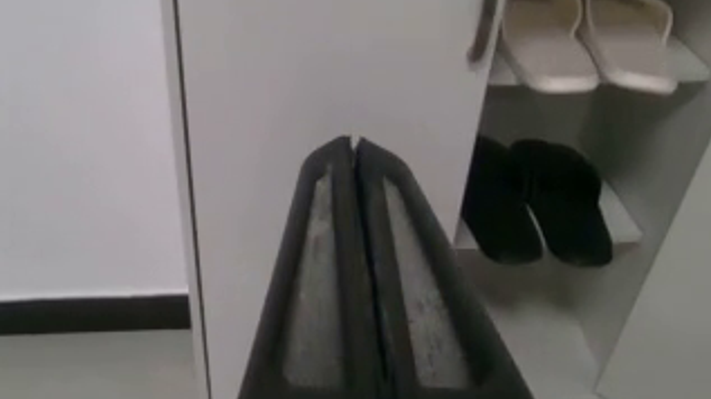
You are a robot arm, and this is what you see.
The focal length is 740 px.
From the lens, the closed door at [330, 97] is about 56.8 centimetres away.
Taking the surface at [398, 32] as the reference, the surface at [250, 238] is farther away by 10.3 centimetres.
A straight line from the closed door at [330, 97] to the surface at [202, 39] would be 10.9 centimetres long.
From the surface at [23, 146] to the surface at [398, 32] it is 54.7 centimetres.
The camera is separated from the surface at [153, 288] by 104.7 centimetres.
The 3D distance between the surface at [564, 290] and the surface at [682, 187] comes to 31.9 centimetres.
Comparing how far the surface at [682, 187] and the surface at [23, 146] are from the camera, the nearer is the surface at [682, 187].
